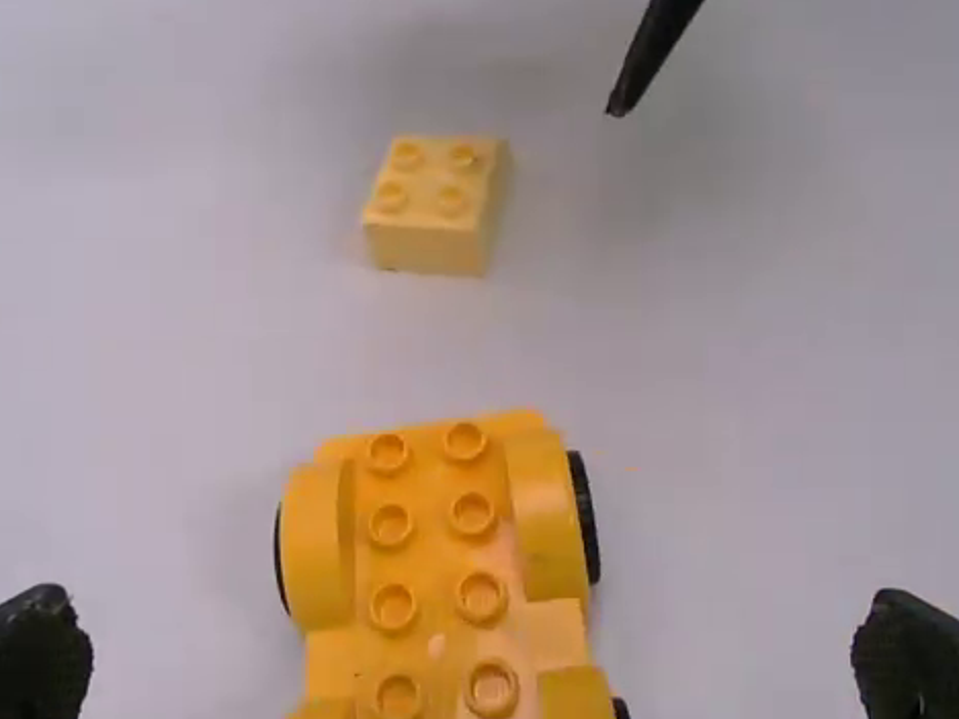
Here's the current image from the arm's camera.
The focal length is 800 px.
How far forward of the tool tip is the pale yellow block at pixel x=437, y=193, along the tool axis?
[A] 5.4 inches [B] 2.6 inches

[A]

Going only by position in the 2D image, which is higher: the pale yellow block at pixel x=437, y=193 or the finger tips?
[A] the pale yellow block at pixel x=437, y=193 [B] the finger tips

[A]

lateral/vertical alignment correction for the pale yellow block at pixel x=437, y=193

0.3 inches to the left, then 0.6 inches up

